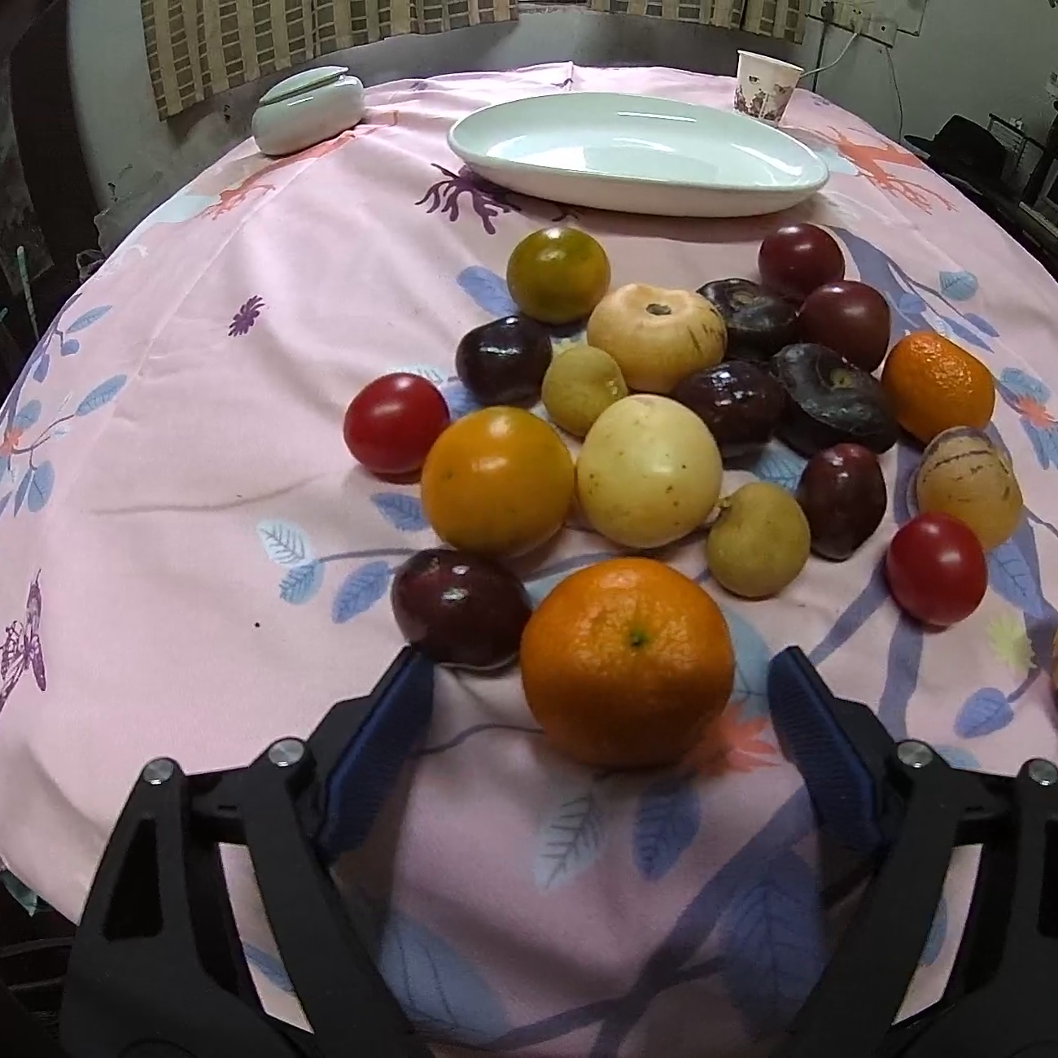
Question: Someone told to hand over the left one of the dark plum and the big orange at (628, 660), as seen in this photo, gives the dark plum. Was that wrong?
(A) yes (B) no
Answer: B

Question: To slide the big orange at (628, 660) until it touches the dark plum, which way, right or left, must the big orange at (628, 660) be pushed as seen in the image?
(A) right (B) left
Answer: B

